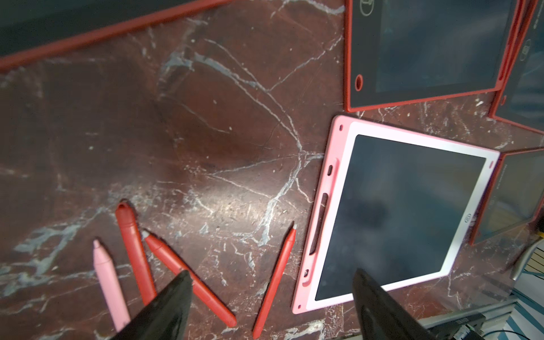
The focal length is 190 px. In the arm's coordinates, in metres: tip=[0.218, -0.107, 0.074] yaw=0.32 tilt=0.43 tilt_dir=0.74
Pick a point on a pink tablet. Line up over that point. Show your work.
Pink tablet: at (338, 138)
Spot straight below the gripper: (241, 216)
Error right in the picture: about 0.081 m
Error up in the picture: about 0.052 m
Picture right, in the arm's axes = (cos(yaw), sin(yaw)) = (cos(0.32), sin(0.32)) = (0.949, 0.315)
Picture up, in the arm's axes = (-sin(yaw), cos(yaw)) = (-0.315, 0.949)
Move = error right * picture right + error up * picture up = 0.081 * (0.949, 0.315) + 0.052 * (-0.315, 0.949) = (0.060, 0.075) m
Target = tip + move = (0.218, -0.107) + (0.060, 0.075) = (0.278, -0.032) m
Length of the move = sqrt(0.060^2 + 0.075^2) = 0.096 m
Lined up already (within 0.02 m)? 0.096 >= 0.02, so no
